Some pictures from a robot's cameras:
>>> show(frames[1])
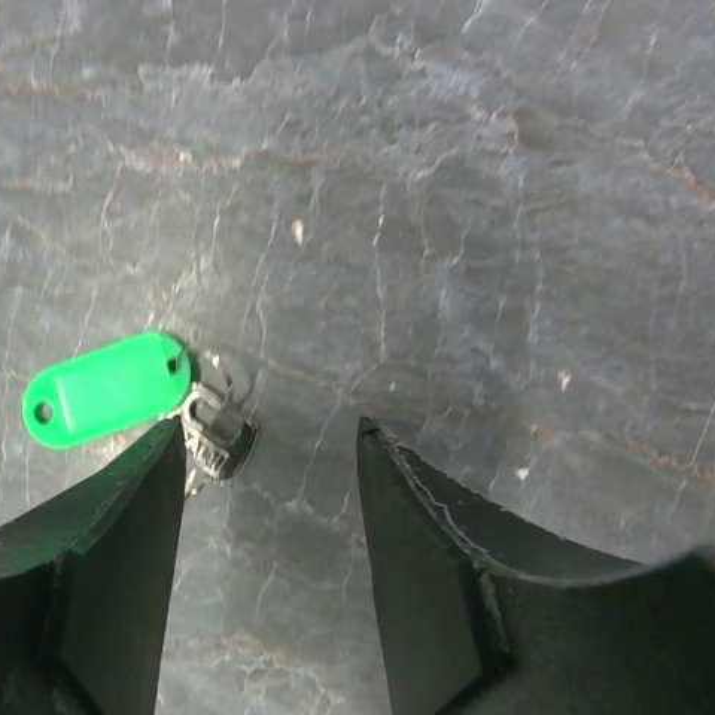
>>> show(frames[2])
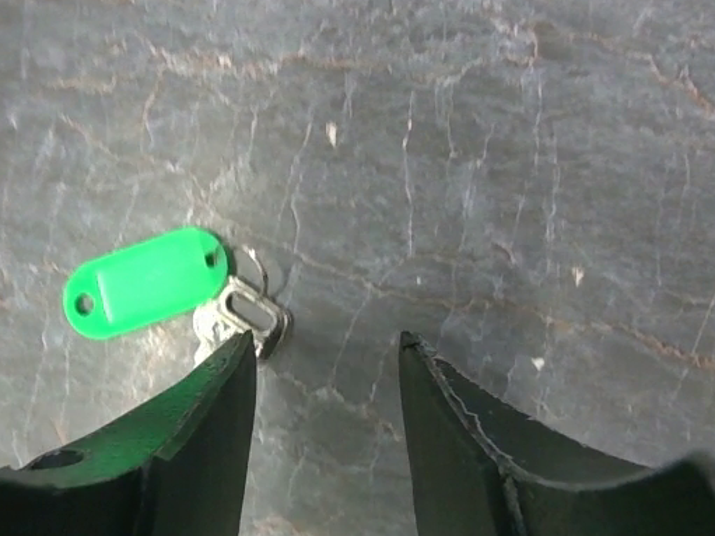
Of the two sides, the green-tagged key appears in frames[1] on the left.
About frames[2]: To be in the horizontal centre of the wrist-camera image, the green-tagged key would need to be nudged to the right.
